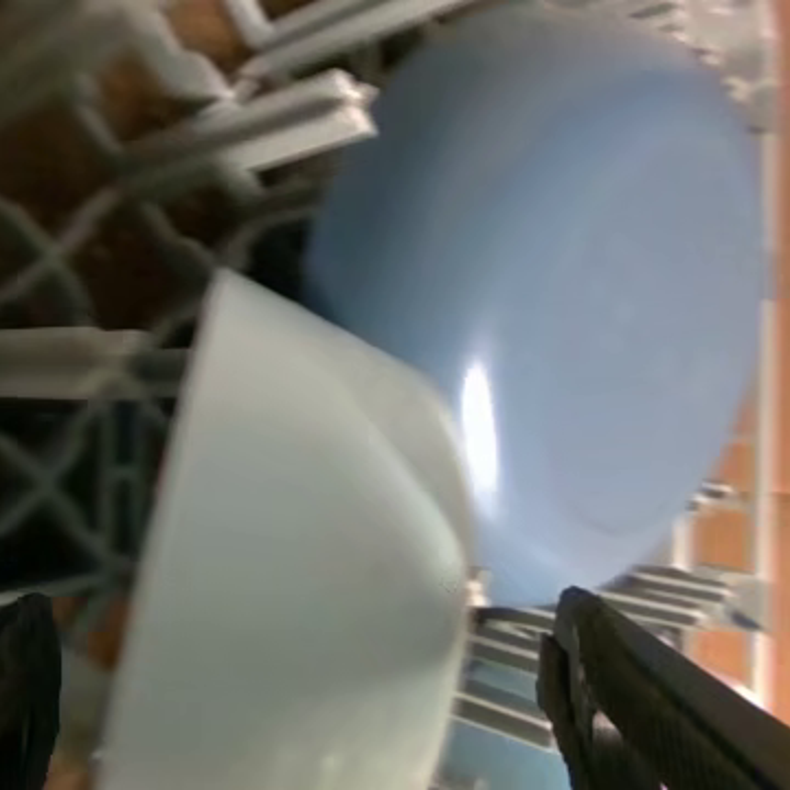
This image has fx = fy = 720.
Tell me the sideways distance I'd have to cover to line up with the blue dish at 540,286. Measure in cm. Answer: 6.2 cm to the right, more or less.
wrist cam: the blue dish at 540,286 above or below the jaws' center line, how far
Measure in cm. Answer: 2.1 cm up relative to the gripper axis.
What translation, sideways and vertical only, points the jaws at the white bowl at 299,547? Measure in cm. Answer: Just 0.1 cm to the right and 1.4 cm up.
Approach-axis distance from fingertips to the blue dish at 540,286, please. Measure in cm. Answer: 10.3 cm in the pointing direction.
